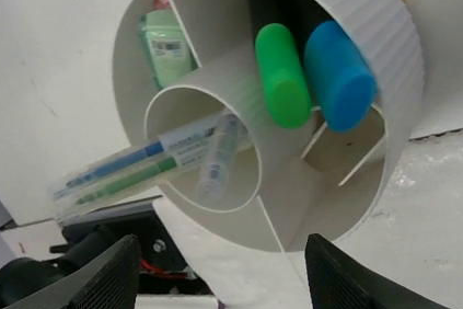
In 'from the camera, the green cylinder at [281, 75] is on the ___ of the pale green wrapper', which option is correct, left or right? Right.
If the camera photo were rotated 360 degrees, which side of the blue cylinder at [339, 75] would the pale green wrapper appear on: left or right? Left.
